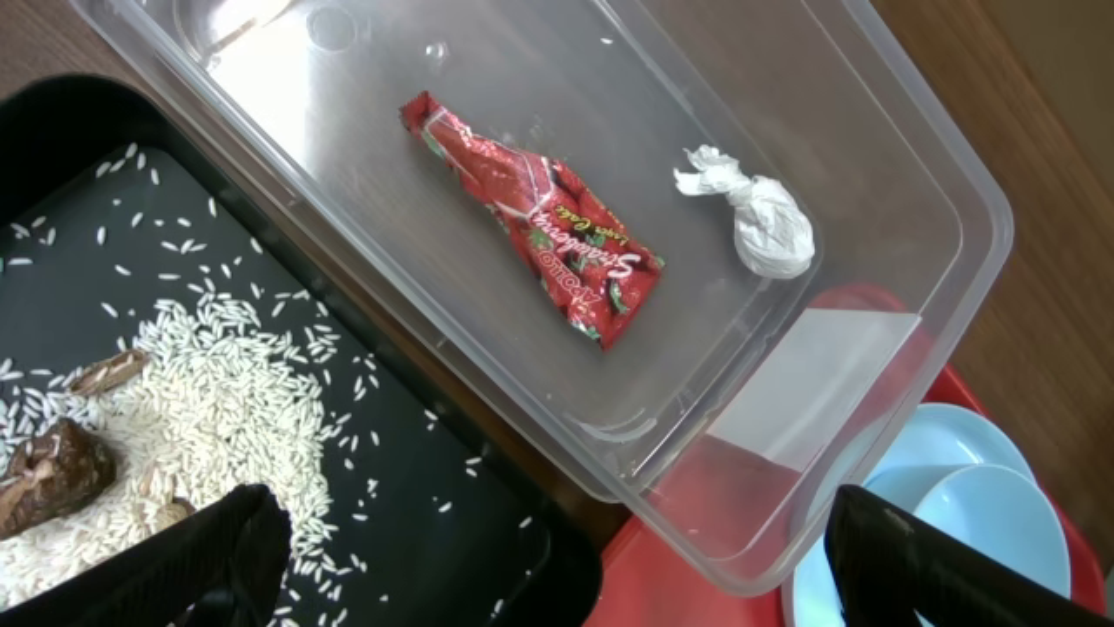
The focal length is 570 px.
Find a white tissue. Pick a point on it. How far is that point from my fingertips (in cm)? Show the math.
Where the fingertips would meet: pixel (552, 515), depth ~ 9.5 cm
White tissue: pixel (775, 246), depth ~ 26.9 cm
Forward = object depth - fingertip depth = 26.9 - 9.5 = 17.4 cm
Right of the fingertips ~ 10.5 cm
Down from the fingertips ~ -6.6 cm
Distance = sqrt(forward**2 + right**2 + down**2) = sqrt(17.4**2 + 10.5**2 + (-6.6)**2) = 21.4 cm
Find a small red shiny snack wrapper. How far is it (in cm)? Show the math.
Position in the image: (597, 269)
Edges: (419, 95), (636, 311)
Size in pixels = sqrt((636 - 419)**2 + (311 - 95)**2) = 306 px
True size ~ 13.5 cm
Depth = focal length * true size / size in pixels = 570 * 13.5 / 306 = 25.1 cm
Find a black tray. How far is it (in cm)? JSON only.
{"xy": [458, 559], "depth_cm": 24.8}
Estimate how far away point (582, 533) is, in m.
0.23
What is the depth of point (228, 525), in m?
0.08
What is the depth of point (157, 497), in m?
0.21
